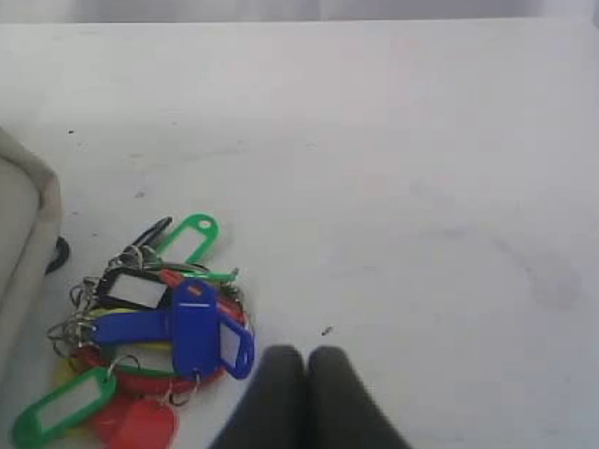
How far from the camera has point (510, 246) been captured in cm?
42.0

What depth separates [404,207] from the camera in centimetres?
45.3

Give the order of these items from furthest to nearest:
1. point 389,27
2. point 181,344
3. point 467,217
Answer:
point 389,27 > point 467,217 > point 181,344

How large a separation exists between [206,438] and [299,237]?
0.494 feet

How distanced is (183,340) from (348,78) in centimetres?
34.9

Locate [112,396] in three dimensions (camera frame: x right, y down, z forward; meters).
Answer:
(-0.084, 0.077, 0.320)

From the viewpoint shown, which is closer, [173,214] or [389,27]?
[173,214]

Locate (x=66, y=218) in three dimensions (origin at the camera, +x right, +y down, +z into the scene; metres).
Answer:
(-0.147, -0.004, 0.448)

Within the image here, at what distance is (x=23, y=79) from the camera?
0.615 m

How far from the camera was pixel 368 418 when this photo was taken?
9.3 centimetres

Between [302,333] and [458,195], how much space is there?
0.161 meters

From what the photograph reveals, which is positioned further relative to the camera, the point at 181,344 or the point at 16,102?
the point at 16,102

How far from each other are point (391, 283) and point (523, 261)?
0.262ft

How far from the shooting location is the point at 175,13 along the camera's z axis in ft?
2.552

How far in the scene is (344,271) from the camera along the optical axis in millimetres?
403

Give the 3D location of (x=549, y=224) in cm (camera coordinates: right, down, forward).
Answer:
(15.3, 0.0, 43.7)

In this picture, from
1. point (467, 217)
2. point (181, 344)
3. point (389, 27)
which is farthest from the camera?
point (389, 27)

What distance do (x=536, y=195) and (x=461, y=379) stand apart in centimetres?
17.2

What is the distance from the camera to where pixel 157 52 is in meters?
0.660

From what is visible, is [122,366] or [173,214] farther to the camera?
[173,214]

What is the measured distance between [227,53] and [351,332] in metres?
0.373

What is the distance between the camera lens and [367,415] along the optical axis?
0.305 feet

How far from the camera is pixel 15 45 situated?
0.679 m
